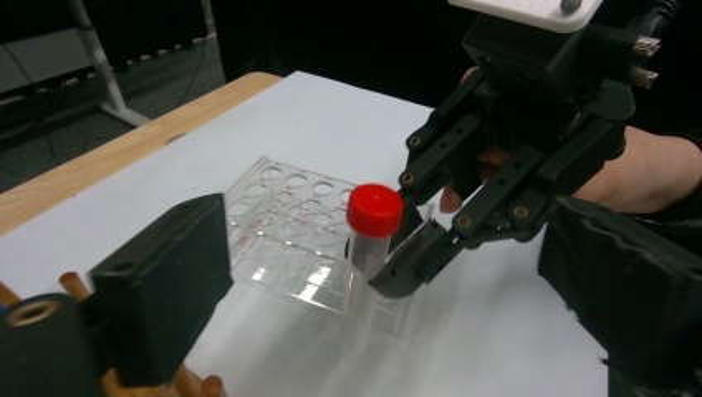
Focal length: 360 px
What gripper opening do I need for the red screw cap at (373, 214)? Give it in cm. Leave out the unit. 2.0
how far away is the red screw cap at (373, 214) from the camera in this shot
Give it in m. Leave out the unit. 0.131
